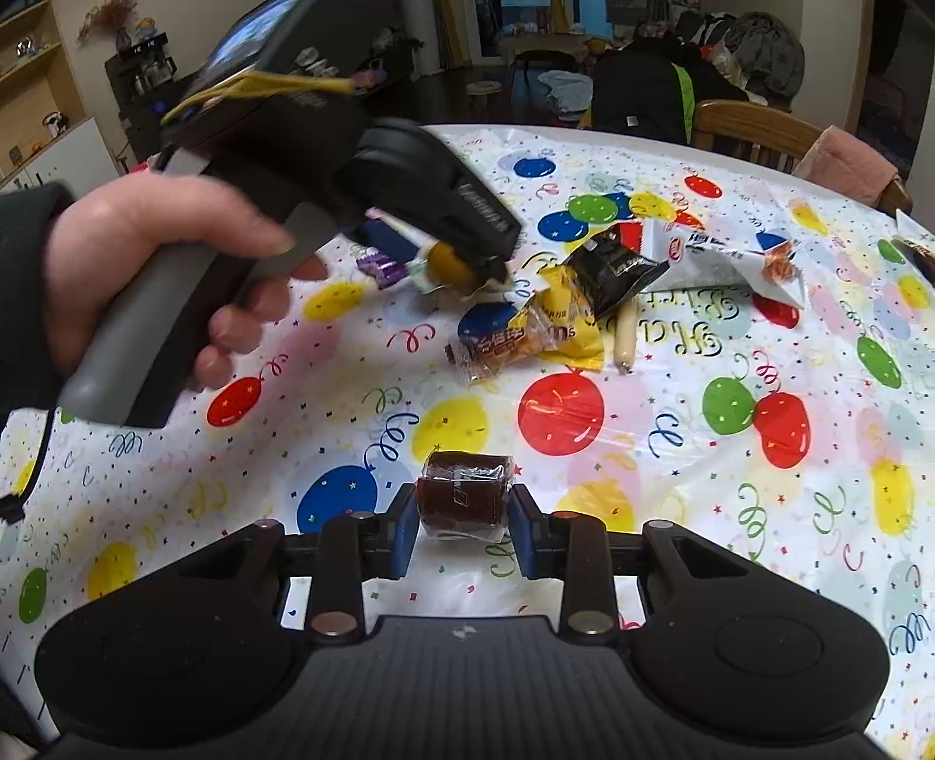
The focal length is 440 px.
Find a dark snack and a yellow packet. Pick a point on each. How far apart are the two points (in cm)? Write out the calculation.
Dark snack: at (462, 491), depth ≈ 13.3 cm
Yellow packet: at (572, 325), depth ≈ 22.5 cm
Offset in the image plane ≈ 8.8 cm
Depth offset = 22.5 − 13.3 = 9.2 cm
Total distance = √(offset in the image plane² + depth offset²) = √(8.8² + 9.2²) = 12.7 cm
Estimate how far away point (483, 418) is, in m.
0.22
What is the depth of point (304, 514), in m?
0.20
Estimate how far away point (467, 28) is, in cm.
346.4
